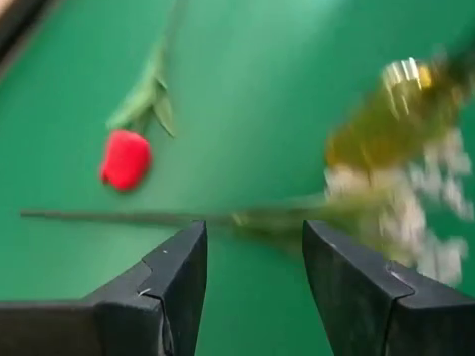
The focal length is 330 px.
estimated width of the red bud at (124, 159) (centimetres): 3.4
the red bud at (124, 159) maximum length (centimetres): 4.8
